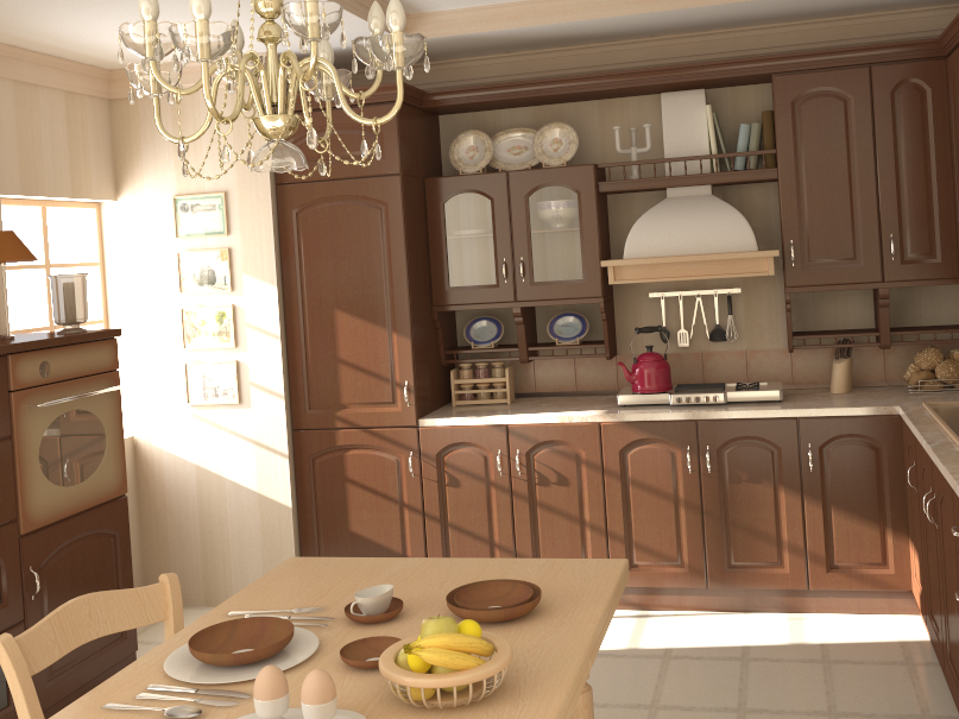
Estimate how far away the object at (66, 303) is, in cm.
396.3
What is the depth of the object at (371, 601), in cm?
225.9
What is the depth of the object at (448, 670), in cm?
182.9
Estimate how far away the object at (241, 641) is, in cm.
208.9
